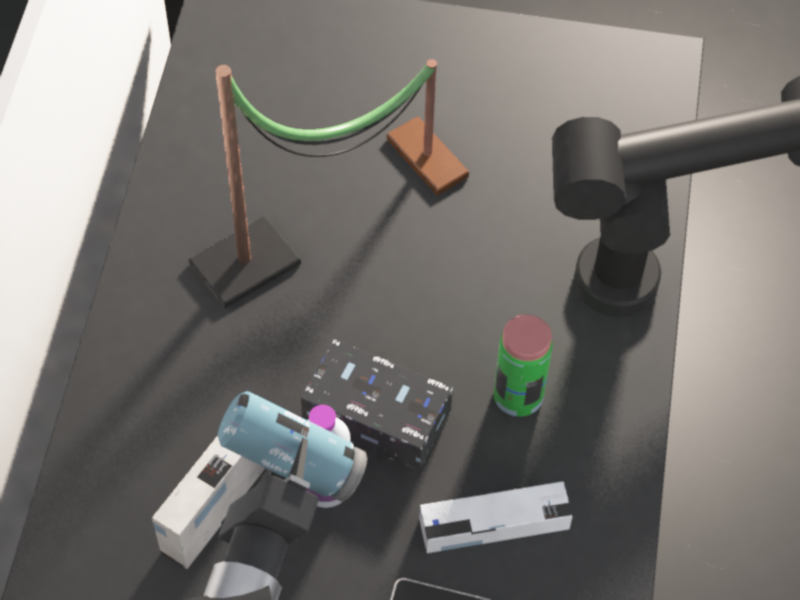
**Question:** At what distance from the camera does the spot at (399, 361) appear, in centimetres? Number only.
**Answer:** 218

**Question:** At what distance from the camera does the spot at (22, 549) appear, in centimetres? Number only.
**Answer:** 203

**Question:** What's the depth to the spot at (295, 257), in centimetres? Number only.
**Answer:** 224

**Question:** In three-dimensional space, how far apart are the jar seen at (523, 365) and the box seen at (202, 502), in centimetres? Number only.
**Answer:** 41

